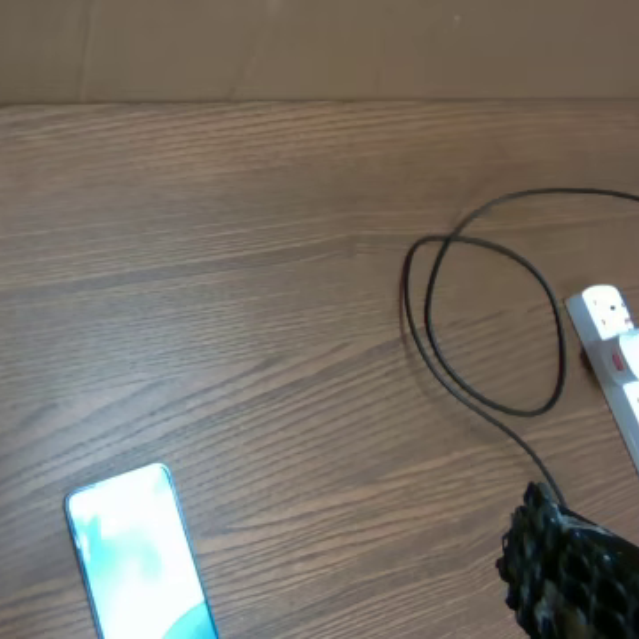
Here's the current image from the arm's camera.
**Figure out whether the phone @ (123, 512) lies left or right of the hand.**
Hmm, left.

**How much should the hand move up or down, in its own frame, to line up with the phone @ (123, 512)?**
The gripper should go 23.0 cm down.

